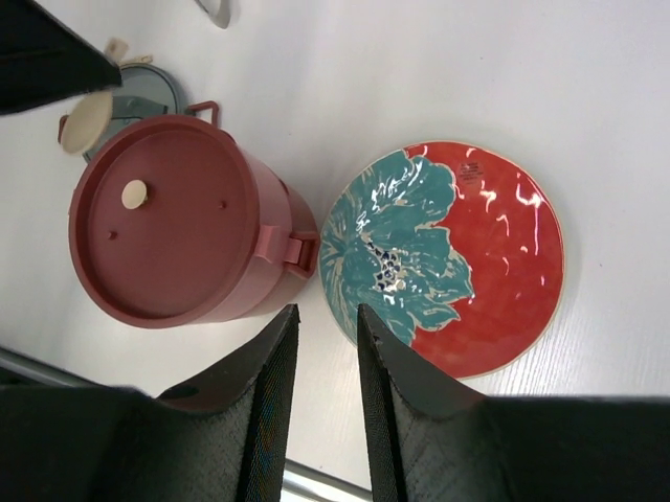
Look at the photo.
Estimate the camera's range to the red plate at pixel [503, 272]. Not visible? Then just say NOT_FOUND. 360 mm
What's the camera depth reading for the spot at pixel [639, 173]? 354 mm
